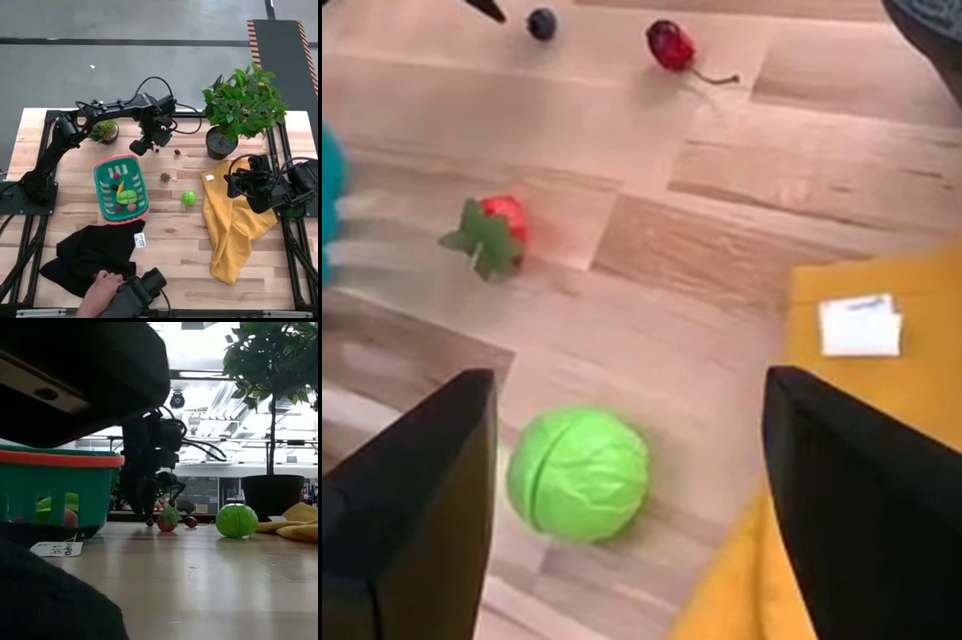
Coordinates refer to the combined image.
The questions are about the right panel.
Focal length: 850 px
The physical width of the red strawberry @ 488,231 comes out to 33 mm.
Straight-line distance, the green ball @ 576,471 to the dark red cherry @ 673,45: 195 mm.
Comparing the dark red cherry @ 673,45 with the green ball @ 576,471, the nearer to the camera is the green ball.
